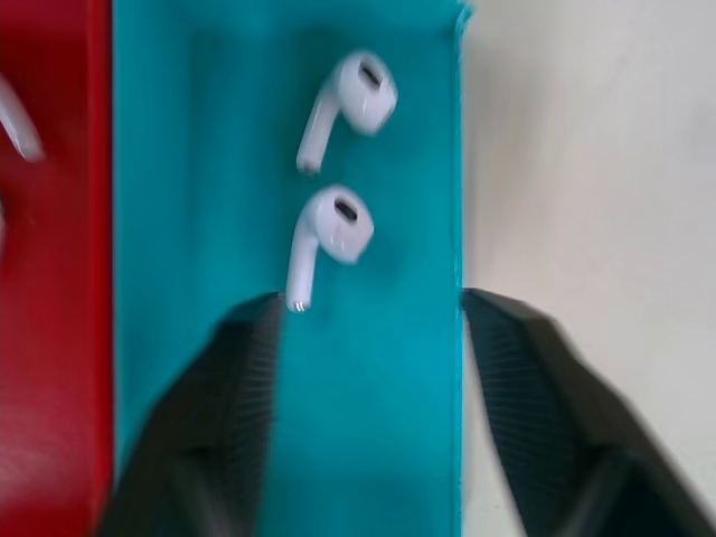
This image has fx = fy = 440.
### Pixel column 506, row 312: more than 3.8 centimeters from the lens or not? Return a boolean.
True

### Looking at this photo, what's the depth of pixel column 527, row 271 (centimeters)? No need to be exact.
Looks like 17 centimeters.

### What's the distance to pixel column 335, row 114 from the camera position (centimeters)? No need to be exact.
The depth is 15 centimeters.

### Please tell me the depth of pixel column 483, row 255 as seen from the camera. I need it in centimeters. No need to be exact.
Looks like 16 centimeters.

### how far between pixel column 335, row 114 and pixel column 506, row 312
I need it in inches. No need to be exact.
Estimated: 4 inches.

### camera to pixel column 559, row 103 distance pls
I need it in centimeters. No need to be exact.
I'd say 17 centimeters.

